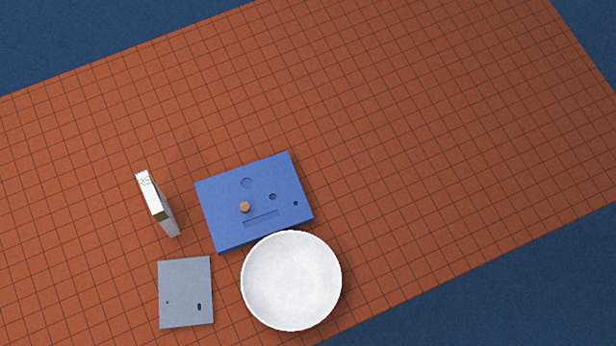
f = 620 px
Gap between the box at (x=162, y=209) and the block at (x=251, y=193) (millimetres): 49
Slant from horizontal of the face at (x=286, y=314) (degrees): 34
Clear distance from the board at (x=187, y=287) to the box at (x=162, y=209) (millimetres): 40
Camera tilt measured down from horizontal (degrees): 70
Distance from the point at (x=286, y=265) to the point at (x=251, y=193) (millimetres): 136
